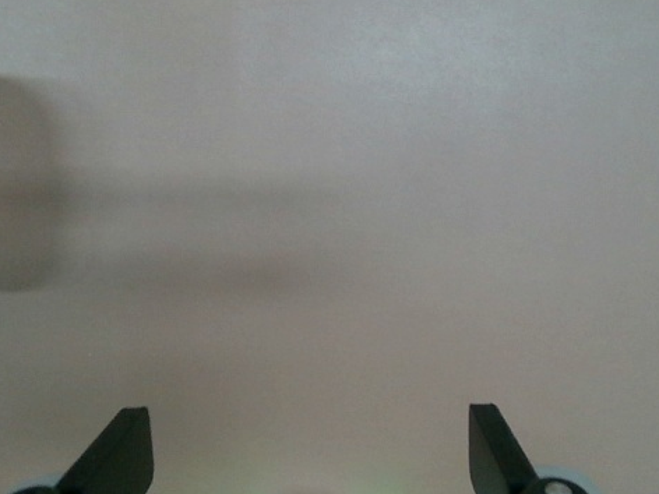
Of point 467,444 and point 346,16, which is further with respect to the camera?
point 467,444

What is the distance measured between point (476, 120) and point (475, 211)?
4.20 inches

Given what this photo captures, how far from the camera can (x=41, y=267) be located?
670 millimetres

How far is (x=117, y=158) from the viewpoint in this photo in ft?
2.08

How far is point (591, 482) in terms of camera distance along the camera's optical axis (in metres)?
0.73

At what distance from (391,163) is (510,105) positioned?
15.2cm

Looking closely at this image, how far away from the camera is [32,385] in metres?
0.71

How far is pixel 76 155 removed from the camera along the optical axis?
0.63 metres

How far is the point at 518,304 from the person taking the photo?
2.189 ft

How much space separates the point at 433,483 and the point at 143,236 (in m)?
0.50

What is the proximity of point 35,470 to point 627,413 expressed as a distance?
30.95 inches

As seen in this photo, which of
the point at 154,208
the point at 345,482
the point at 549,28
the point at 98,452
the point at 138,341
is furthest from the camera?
the point at 345,482

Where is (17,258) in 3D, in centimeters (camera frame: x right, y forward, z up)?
(-38.0, 66.8, -1.4)

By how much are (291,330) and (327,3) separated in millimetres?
388

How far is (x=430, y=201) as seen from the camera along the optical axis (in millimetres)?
637

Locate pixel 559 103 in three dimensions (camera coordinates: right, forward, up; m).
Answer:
(0.265, 0.604, 0.165)

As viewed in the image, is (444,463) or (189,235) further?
(444,463)

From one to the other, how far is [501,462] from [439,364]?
588 millimetres

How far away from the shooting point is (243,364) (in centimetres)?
69.6

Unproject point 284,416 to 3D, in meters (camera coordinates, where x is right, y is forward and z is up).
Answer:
(-0.058, 0.714, -0.219)

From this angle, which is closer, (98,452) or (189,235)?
(98,452)

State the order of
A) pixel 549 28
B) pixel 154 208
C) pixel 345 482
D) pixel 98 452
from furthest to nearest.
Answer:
pixel 345 482 → pixel 154 208 → pixel 549 28 → pixel 98 452

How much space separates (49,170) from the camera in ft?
2.10
